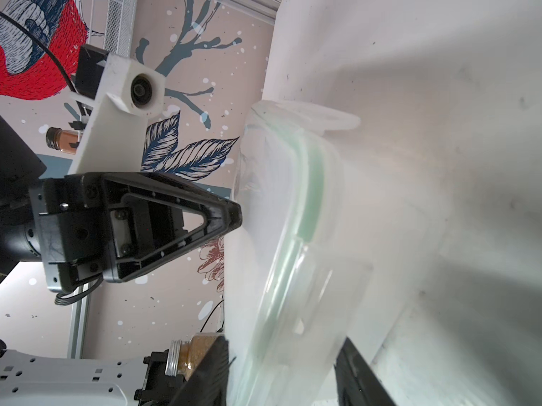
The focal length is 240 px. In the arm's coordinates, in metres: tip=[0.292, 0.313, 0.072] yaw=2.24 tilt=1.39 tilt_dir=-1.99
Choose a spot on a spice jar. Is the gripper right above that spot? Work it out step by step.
Spice jar: pixel (186, 353)
Where the gripper would land: (408, 356)
Offset right in the image ≈ -0.318 m
Offset up in the image ≈ 0.023 m
Image right, in the arm's axes = (cos(yaw), sin(yaw)) = (cos(2.24), sin(2.24)) = (-0.620, 0.784)
Image up, in the arm's axes = (-sin(yaw), cos(yaw)) = (-0.784, -0.620)
Move = offset right · image right + offset up · image up = -0.318 · (-0.620, 0.784) + 0.023 · (-0.784, -0.620) = (0.179, -0.264) m
Goal = tip + move = (0.292, 0.313) + (0.179, -0.264) = (0.471, 0.049) m
Distance to move = √(0.179² + (-0.264)²) = 0.319 m
Lined up (within 0.02 m)? 0.319 ≥ 0.02, so no
